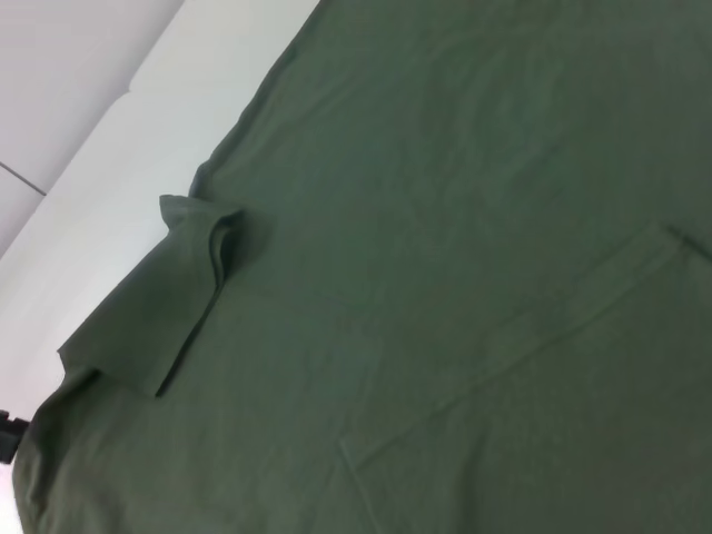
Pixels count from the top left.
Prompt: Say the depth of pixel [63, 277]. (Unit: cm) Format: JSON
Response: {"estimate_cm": 65.5}

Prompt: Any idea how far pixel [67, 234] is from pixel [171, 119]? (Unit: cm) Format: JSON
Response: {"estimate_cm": 16.1}

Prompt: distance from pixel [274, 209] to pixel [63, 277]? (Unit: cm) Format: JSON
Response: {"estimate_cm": 27.7}

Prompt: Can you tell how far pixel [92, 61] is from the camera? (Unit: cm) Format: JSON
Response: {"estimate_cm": 83.6}

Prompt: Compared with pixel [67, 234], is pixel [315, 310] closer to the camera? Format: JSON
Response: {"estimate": true}

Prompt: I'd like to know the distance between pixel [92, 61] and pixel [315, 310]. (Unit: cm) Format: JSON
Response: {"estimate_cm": 59.3}

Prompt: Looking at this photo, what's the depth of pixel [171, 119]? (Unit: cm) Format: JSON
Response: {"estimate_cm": 70.5}

